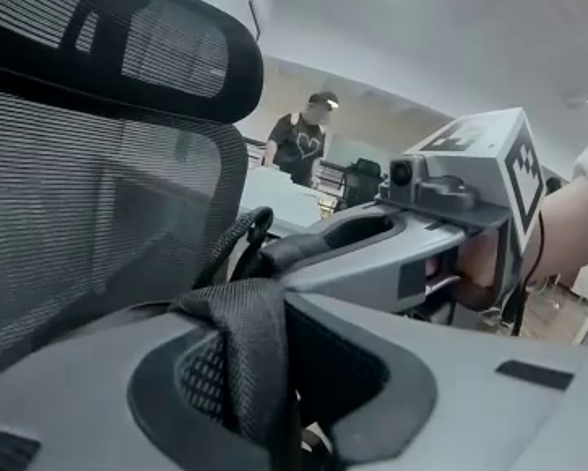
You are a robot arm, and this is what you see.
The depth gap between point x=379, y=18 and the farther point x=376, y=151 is 187.6cm.
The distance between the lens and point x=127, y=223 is 27.7cm.
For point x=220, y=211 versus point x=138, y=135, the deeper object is point x=220, y=211.
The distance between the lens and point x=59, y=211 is 19.4cm.
